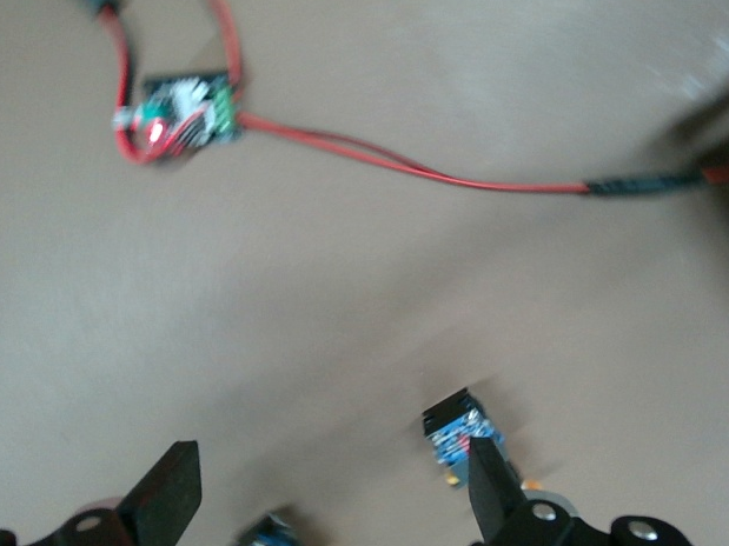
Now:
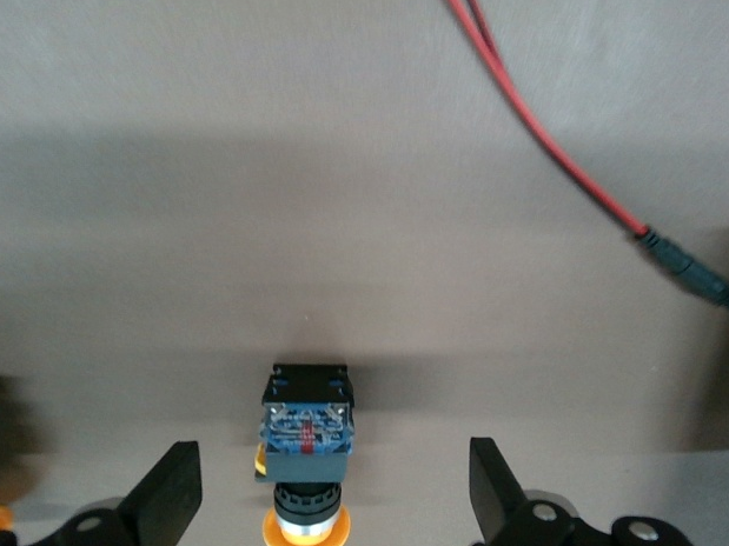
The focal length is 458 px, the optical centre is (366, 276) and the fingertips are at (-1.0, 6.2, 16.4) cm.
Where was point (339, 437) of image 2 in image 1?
[484, 433]
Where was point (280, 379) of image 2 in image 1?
[430, 418]
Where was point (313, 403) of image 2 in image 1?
[454, 420]
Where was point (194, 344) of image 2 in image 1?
[370, 427]
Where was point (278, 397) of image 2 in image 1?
[432, 429]
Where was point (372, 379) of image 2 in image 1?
[489, 385]
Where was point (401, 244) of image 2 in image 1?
[444, 296]
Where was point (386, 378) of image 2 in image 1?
[497, 379]
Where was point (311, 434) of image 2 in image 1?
[466, 441]
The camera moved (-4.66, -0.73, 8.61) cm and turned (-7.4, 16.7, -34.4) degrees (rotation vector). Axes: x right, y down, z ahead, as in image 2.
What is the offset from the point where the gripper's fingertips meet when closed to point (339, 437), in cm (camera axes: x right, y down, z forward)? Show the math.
Same point in image 1: (484, 433)
Lens distortion: small
Without the rotation = (484, 433) rotated by (7.4, -16.7, 34.4) degrees = (267, 371)
Shift in x = 267 − 339 = -72 px
Pixels from centre = 267 − 366 = -99 px
Depth = (focal length × move right − pixels from centre × move ahead) / shift = (458 × (-4.66) − (-99) × 8.61) / (-72) = (-2134.28 − (-852.39)) / (-72) = -1281.89 / (-72) = 17.8 cm
Right of the camera = (x − centre x) × depth / focal length = (339 − 366) × 17.8 / 458 = -1.0 cm
Down from the camera = (y − centre y) × depth / focal length = (437 − 276) × 17.8 / 458 = 6.3 cm
Offset = (right, down, depth) − fingertips = (-1.0, 6.3, 17.8) − (-1.0, 6.2, 16.4) = (0.0, 0.1, 1.4) cm
Between the fingers? maybe
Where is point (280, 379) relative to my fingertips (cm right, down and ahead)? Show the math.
Same point in image 1: (430, 418)
Lens distortion: small
Without the rotation = (430, 418) rotated by (7.4, -16.7, 34.4) degrees = (229, 333)
Shift in x = 229 − 280 = -51 px
Pixels from centre = 229 − 366 = -137 px
Depth = (focal length × move right − pixels from centre × move ahead) / shift = (458 × (-4.66) − (-137) × 8.61) / (-51) = (-2134.28 − (-1179.57)) / (-51) = -954.71 / (-51) = 18.7 cm
Right of the camera = (x − centre x) × depth / focal length = (280 − 366) × 18.7 / 458 = -3.5 cm
Down from the camera = (y − centre y) × depth / focal length = (379 − 276) × 18.7 / 458 = 4.2 cm
Offset = (right, down, depth) − fingertips = (-3.5, 4.2, 18.7) − (-1.0, 6.2, 16.4) = (-2.5, -2.0, 2.3) cm
Between the fingers? no
